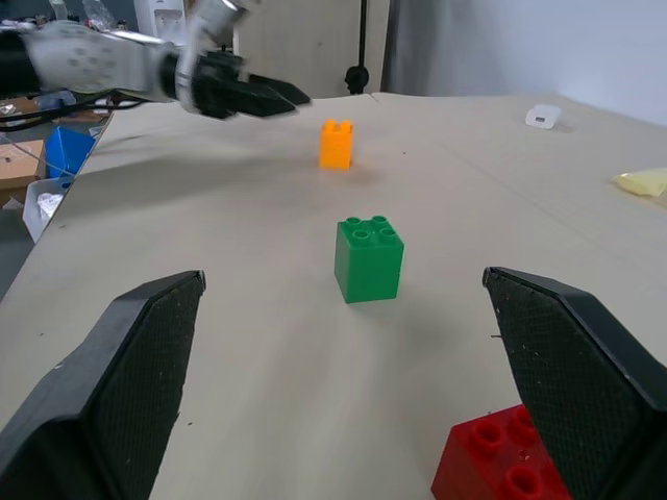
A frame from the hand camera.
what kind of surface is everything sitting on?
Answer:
it's a plain, light-coloured tabletop.
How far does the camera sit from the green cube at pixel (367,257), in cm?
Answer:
About 22.6 centimetres
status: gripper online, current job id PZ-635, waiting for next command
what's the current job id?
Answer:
it's PZ-635
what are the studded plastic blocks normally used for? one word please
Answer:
building
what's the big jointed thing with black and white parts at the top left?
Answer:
a robot arm
